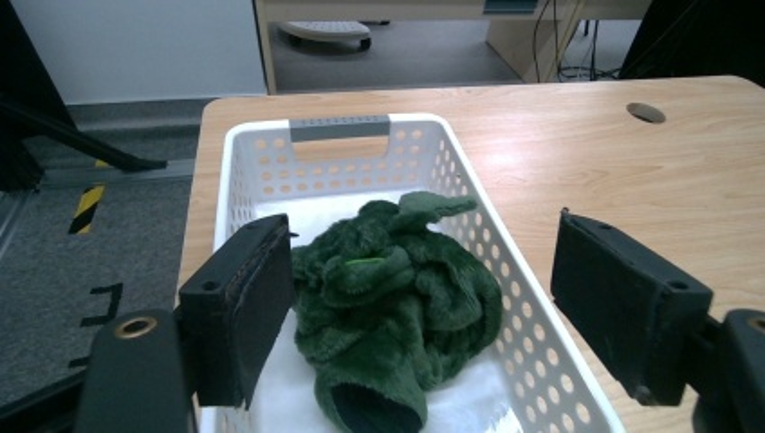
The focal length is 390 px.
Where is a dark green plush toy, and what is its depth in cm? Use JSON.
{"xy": [399, 304], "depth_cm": 22.0}
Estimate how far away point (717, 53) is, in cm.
110.2
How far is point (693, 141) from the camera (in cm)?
47.0
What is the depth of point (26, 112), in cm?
100.8
